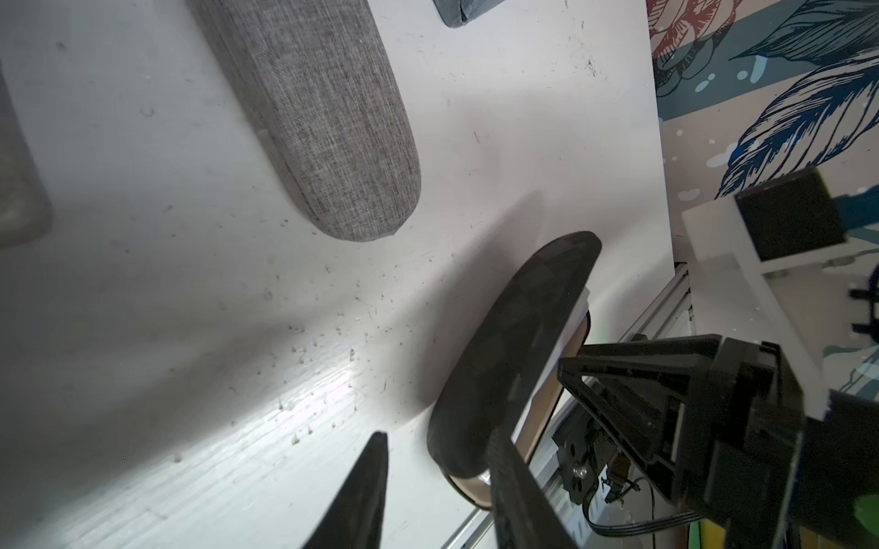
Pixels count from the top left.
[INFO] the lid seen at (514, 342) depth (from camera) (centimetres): 16.0
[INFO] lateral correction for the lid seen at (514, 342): right
